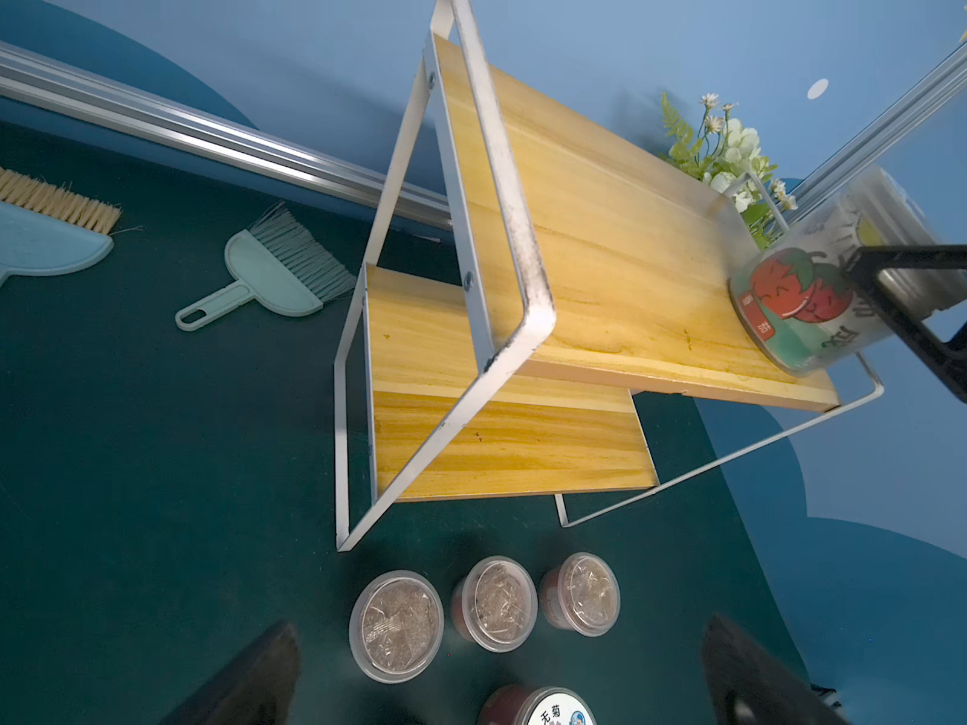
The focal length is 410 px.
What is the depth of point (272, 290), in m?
0.460
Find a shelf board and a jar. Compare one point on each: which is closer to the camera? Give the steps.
Shelf board: pixel (643, 240), depth ≈ 23.6 cm
Jar: pixel (494, 597), depth ≈ 38.6 cm
Compare the depths: 23.6 < 38.6
Closer to the camera: shelf board
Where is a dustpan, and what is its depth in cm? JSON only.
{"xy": [46, 252], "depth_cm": 37.1}
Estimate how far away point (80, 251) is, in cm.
38.4
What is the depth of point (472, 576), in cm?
38.7
